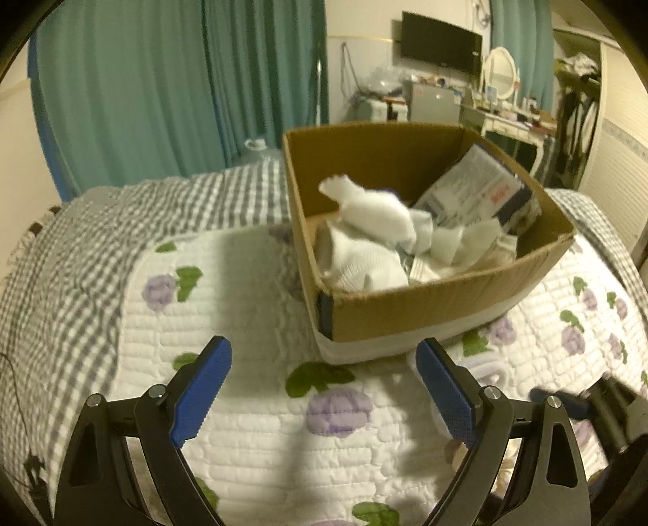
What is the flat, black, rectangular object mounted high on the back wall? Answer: It looks like a flat-screen television.
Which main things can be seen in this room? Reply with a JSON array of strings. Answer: ["cardboard box", "floral quilt", "checked bedding", "teal curtains", "television", "oval mirror", "white dressing table", "gripper jaws"]
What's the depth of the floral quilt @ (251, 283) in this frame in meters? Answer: 0.231
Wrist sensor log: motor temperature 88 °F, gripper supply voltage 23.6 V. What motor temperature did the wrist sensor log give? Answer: The log gave a motor temperature of 88 °F.
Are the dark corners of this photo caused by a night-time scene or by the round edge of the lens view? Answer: They come from the round edge of the lens view, as the room itself is well lit.
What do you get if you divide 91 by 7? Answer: Dividing 91 by 7 gives 13.
